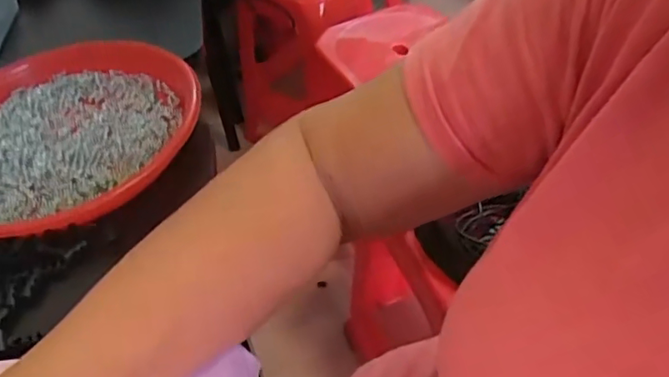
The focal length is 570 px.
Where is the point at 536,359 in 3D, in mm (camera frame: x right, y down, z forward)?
(75, 64, 220)

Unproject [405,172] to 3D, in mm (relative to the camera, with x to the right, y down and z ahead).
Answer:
(38, -9, 310)

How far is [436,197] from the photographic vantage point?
13.06 inches

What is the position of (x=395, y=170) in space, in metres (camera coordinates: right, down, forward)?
(0.032, -0.010, 0.308)

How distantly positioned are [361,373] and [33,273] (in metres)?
0.283

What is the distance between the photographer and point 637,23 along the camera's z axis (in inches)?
8.22

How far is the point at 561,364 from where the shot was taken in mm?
213

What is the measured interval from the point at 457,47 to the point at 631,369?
6.14 inches

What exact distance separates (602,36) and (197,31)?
2.885ft

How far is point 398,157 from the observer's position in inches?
11.89

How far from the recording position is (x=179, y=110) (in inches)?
18.84

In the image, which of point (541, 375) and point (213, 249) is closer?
point (541, 375)

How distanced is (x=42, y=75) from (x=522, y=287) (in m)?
0.475

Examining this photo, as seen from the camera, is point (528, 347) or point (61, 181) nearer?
point (528, 347)

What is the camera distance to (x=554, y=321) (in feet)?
0.719

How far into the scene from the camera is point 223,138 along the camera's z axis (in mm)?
1710

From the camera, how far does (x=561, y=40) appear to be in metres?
0.240

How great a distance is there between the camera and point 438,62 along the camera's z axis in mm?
283

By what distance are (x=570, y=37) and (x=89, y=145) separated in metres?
0.364

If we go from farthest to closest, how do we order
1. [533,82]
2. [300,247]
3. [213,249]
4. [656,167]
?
1. [300,247]
2. [213,249]
3. [533,82]
4. [656,167]

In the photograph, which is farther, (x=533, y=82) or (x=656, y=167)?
(x=533, y=82)

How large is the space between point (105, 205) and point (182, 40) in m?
0.676

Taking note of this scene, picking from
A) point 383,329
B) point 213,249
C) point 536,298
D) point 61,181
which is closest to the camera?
point 536,298
